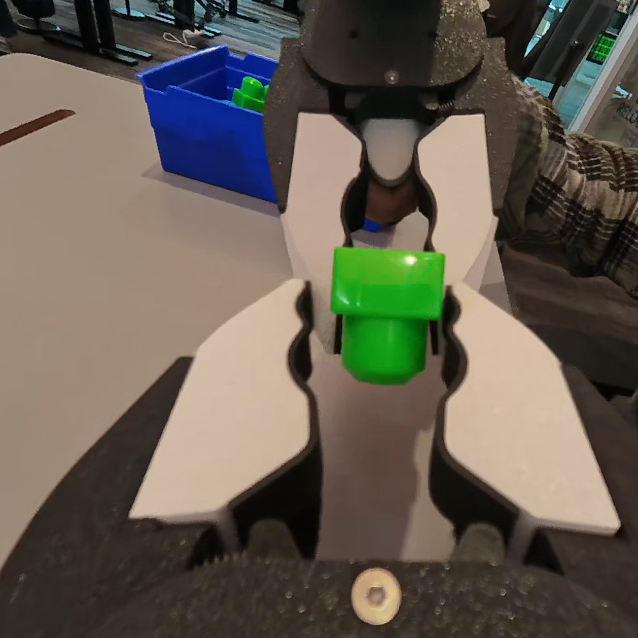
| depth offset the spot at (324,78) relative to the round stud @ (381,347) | 4.0 centimeters |
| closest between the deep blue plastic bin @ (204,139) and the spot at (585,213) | The spot at (585,213) |
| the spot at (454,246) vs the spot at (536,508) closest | The spot at (536,508) |
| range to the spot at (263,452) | 7.3 centimeters |
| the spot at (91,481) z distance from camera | 7.2 centimeters |
